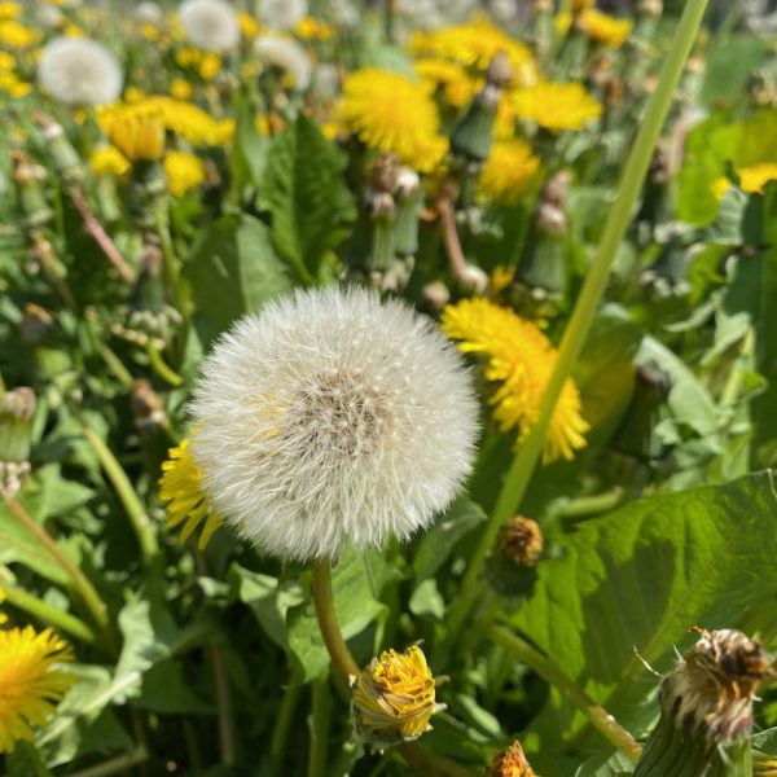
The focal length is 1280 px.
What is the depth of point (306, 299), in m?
0.212
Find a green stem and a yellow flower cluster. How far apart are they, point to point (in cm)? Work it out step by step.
Green stem: pixel (67, 569), depth ≈ 25.7 cm
Yellow flower cluster: pixel (517, 372), depth ≈ 25.4 cm
Difference across the image ≈ 9.8 cm
Depth difference = 25.7 - 25.4 = 0.3 cm
Total distance = sqrt(difference across the image^2 + depth difference^2) = sqrt(9.8^2 + 0.3^2) = 9.8 cm
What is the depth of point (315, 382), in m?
0.199
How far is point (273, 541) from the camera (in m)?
0.189
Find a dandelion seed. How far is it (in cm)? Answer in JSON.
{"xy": [332, 424], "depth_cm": 19.6}
